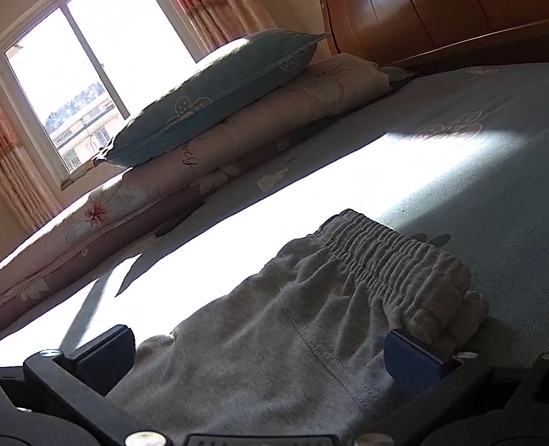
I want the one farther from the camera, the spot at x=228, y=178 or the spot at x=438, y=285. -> The spot at x=228, y=178.
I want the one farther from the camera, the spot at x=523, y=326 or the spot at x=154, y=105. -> The spot at x=154, y=105.
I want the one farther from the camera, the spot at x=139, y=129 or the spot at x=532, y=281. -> The spot at x=139, y=129.
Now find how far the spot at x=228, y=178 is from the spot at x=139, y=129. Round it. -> About 0.28 metres, straight-line.
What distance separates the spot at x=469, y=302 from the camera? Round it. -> Roughly 0.16 metres from the viewpoint.
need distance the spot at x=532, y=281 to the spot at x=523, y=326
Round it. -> ~0.03 metres
